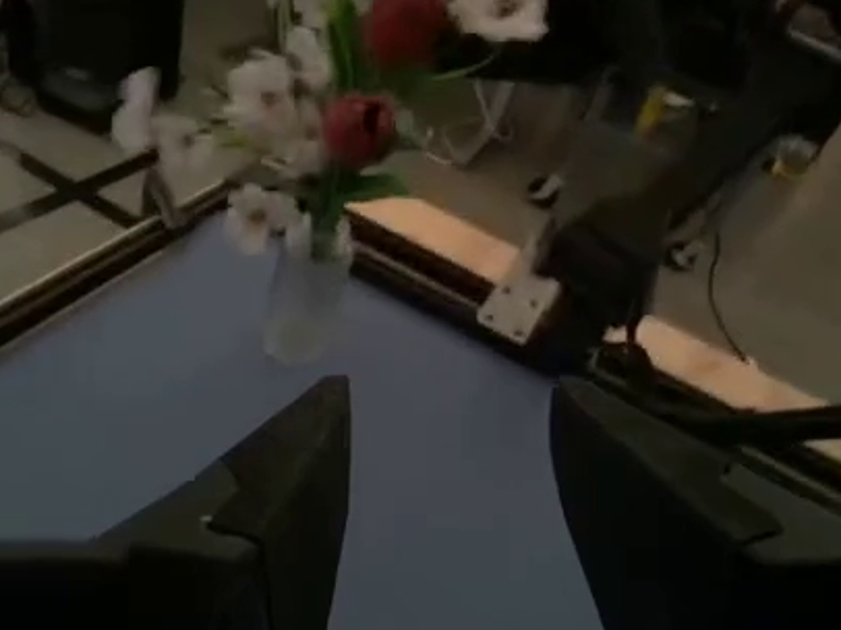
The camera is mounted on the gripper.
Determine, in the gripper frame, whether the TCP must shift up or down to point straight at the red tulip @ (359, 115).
Up.
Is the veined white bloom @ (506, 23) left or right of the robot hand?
Right.
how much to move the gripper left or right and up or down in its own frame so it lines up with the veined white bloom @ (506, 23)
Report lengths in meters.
Right: 0.044m and up: 0.070m.
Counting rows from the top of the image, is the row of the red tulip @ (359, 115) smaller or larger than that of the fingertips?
Smaller.
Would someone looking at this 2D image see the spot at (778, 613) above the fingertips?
No.
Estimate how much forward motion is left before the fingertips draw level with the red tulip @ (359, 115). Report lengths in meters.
0.267m.
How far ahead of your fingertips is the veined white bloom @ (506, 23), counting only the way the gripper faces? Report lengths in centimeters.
27.2cm.
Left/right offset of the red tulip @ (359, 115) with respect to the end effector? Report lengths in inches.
Left: 1.2in.
